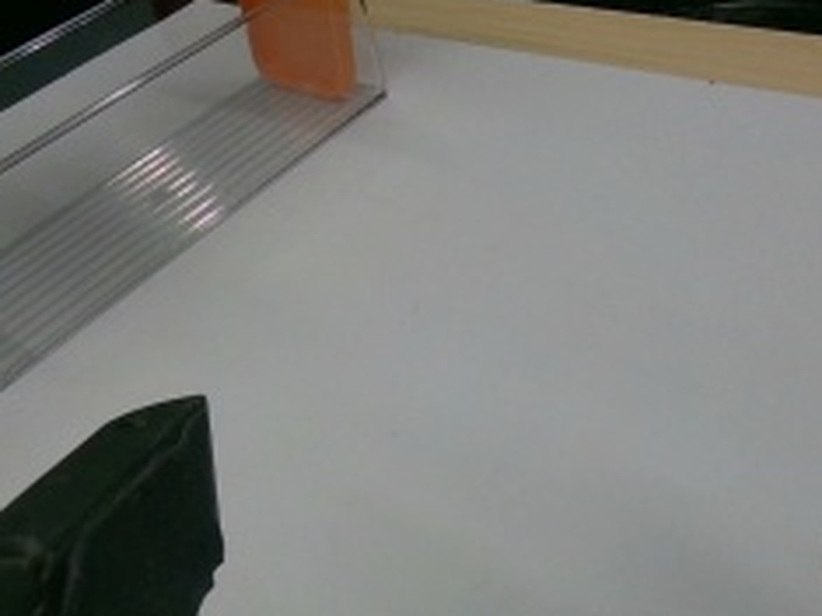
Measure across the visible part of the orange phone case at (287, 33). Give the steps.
True span ~ 4.9 cm
Edge pixels: (250, 33), (351, 33)
Span in pixels = 351 - 250 = 101 px
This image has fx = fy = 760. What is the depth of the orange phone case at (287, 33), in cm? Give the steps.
Depth = focal length * true span / span in pixels = 760 * 4.9 / 101 = 36.9 cm
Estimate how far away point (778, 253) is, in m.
0.272
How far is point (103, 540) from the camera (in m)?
0.065
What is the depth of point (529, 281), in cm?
28.7
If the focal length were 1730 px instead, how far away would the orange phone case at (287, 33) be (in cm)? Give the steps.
Depth = focal length * true span / span in pixels = 1730 * 4.9 / 101 = 83.9 cm
